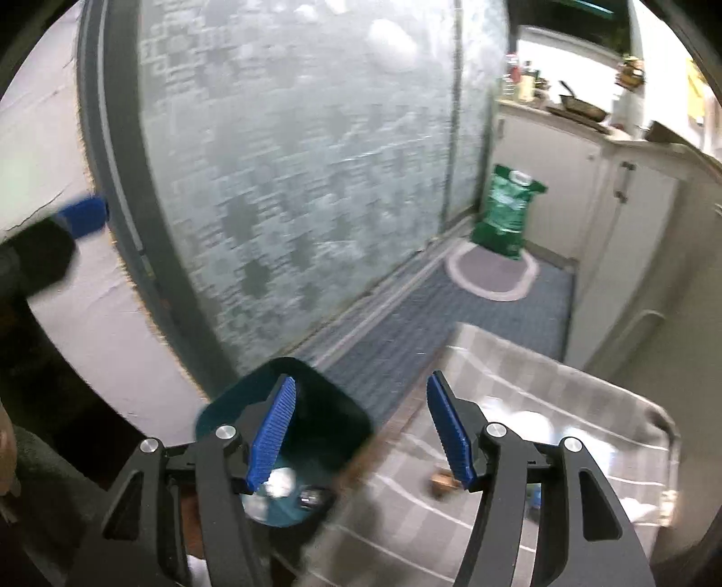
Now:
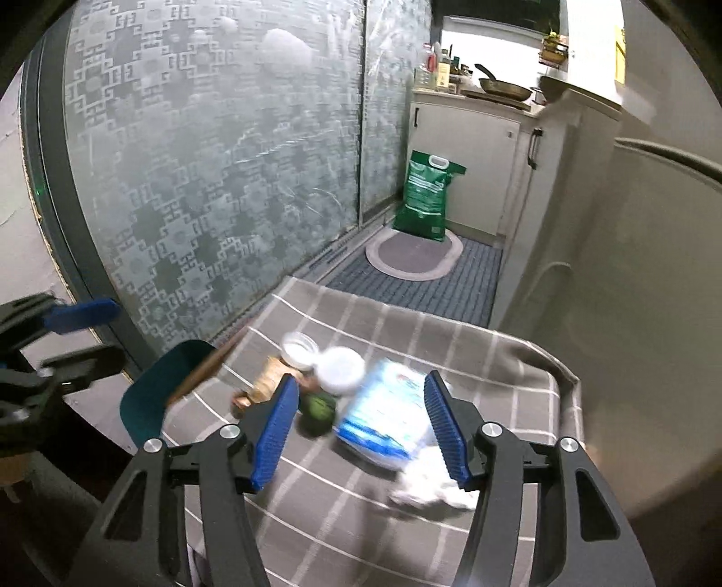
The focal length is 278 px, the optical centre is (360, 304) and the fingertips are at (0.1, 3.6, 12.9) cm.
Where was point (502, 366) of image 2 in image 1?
[641, 428]
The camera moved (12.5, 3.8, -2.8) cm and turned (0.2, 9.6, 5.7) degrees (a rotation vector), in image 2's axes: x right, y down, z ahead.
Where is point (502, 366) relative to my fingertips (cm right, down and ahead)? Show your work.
Match in image 1: (641, 428)
Lens distortion: too large to triangulate
Depth by eye ≈ 19.8 cm
Right of the camera ≈ 11.5 cm
Down from the camera ≈ 5.0 cm
From the fingertips = (right, down, depth) − fingertips = (11.5, 5.0, 19.8) − (0.1, 3.6, 12.9) = (11.4, 1.4, 6.9) cm
Would closing now pinch that exact spot? no
